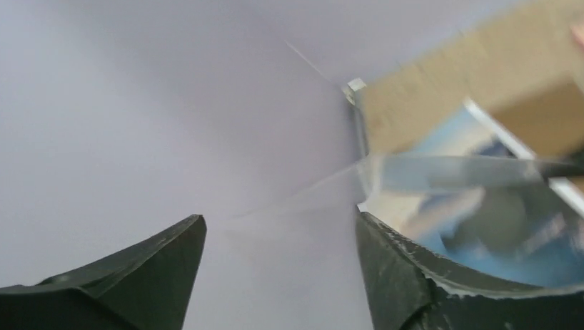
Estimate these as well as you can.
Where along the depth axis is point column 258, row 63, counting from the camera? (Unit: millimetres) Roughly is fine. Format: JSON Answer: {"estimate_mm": 569}
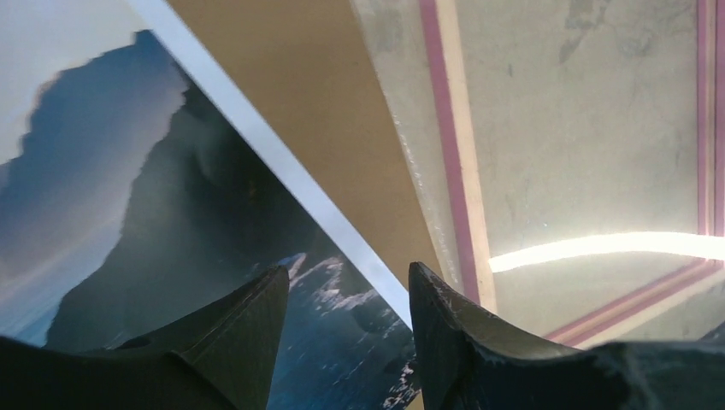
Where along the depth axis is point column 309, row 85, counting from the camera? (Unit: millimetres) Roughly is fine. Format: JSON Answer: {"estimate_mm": 229}
